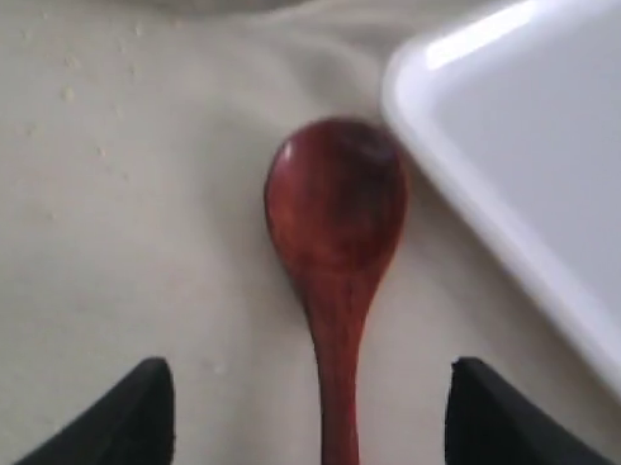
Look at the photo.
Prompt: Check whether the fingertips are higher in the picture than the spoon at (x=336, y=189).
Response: no

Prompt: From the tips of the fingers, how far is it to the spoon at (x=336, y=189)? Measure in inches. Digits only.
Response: 2.9

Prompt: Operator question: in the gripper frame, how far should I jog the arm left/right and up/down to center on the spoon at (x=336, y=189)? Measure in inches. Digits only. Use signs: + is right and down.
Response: [0.3, -0.9]

